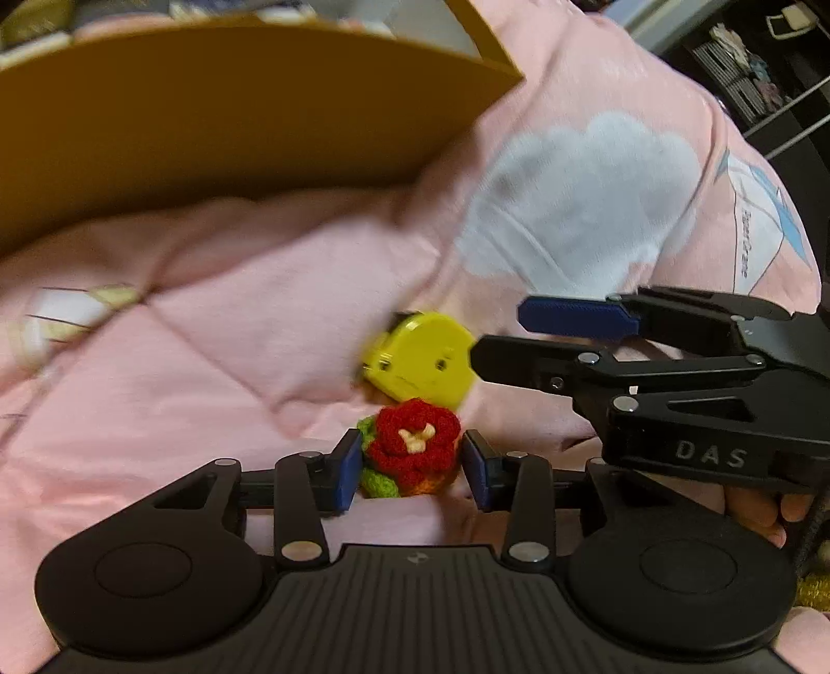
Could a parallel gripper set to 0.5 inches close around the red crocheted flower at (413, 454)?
No.

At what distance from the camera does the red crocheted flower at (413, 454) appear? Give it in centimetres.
13.4

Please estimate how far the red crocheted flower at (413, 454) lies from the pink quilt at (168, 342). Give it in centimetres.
10.8

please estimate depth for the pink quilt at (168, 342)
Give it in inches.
5.4

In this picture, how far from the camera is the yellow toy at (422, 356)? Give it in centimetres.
18.1

